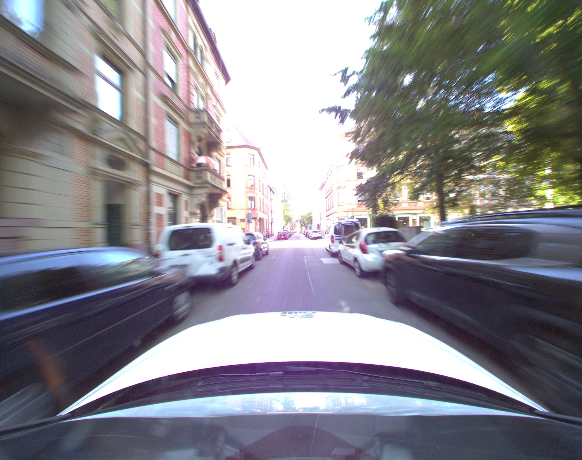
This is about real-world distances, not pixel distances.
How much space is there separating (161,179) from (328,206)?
3281 cm

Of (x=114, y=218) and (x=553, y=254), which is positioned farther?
(x=114, y=218)

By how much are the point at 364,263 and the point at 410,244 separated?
9.07 ft

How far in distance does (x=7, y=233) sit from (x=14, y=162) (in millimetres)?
1544

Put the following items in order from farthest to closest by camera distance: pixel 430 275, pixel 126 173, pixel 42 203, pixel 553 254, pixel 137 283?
1. pixel 126 173
2. pixel 42 203
3. pixel 430 275
4. pixel 137 283
5. pixel 553 254

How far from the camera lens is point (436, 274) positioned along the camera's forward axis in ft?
10.5

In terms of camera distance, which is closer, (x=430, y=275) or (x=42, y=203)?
(x=430, y=275)

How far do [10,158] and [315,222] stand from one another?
67.3 m

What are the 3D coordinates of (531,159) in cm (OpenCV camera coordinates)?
(1176, -338, 1082)

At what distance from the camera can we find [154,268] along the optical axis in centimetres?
335

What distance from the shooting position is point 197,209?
13.3 m

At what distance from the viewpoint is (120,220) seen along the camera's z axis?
328 inches

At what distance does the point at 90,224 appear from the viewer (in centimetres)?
660

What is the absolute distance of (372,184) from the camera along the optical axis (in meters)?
12.1

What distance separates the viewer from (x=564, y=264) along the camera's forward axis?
178 centimetres

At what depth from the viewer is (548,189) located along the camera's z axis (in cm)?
1052

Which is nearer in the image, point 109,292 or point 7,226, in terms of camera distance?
point 109,292

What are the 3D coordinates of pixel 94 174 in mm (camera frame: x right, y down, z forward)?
(-6178, -1636, 6694)

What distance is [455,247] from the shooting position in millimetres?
2885

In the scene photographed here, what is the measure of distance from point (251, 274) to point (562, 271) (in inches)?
273

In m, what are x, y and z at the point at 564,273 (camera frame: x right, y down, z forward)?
(2.10, 0.35, 1.70)

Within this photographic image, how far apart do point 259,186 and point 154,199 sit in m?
28.2

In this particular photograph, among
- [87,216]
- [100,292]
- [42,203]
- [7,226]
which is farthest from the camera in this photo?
[87,216]
